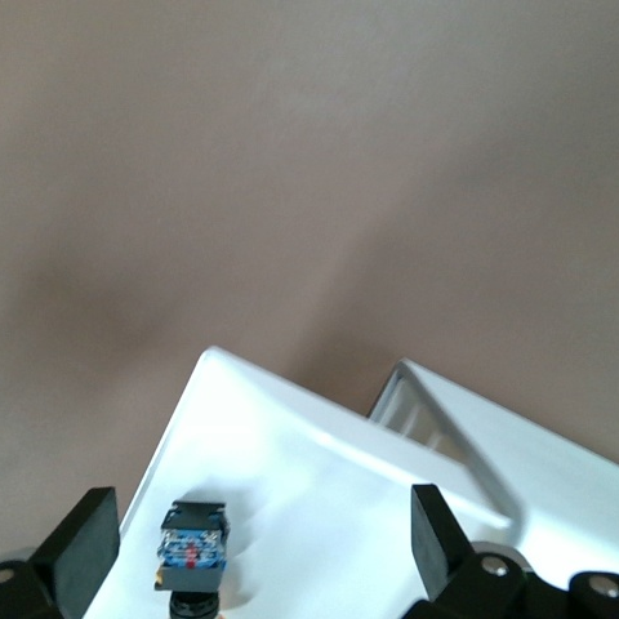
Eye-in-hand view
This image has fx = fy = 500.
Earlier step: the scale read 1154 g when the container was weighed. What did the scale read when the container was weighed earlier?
The scale read 1154 g.

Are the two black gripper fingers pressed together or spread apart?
Spread apart

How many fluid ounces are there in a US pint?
16 fluid ounces

is the spot at x=192, y=548 more right than the gripper fingers
Return a boolean.
false

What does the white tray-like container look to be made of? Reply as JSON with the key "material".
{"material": "plastic"}

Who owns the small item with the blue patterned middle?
I can't tell from the photo who owns it.

